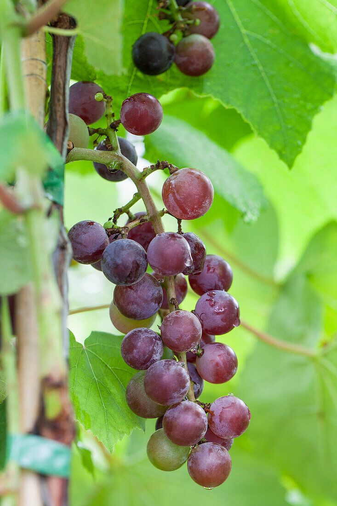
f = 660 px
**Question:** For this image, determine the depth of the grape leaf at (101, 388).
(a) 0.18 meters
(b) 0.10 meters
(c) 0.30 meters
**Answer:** c

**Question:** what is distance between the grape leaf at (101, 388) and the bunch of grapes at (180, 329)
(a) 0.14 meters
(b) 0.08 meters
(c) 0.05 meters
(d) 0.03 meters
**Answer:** b

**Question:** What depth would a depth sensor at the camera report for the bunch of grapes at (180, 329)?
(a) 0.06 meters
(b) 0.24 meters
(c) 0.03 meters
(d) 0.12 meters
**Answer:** b

